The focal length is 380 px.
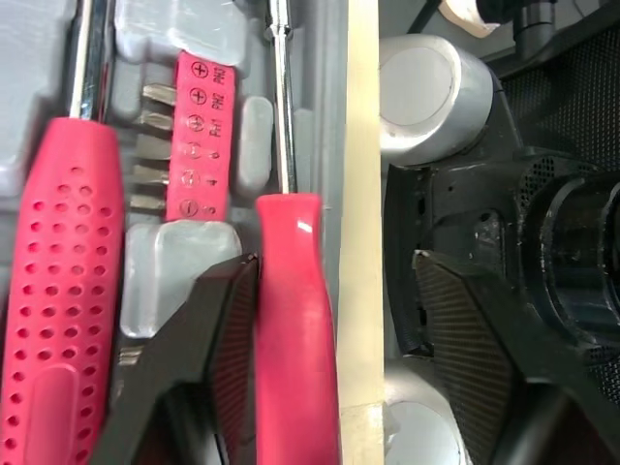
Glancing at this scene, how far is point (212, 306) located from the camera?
0.252 feet

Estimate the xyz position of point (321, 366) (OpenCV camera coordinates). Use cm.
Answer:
(0.3, 3.4, 9.4)

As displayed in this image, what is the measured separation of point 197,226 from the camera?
0.10 meters

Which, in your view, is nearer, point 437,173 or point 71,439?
point 71,439

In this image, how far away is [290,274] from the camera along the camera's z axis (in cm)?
10.3

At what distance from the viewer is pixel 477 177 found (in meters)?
0.23

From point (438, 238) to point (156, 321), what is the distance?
7.59 inches

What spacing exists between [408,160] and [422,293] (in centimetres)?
18.8

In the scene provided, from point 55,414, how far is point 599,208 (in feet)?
0.72

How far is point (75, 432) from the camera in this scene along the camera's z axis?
0.295ft

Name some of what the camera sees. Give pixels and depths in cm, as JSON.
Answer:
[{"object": "screwdriver handle", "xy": [295, 319], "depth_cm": 9.7}]

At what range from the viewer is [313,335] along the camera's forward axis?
0.10 meters

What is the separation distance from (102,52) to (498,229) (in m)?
0.20

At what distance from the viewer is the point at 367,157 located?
0.15m

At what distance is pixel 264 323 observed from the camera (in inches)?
3.93

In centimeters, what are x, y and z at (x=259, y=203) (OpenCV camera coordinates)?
(-1.4, -0.8, 11.1)

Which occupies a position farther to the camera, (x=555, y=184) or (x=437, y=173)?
(x=437, y=173)

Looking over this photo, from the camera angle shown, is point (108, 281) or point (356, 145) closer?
point (108, 281)
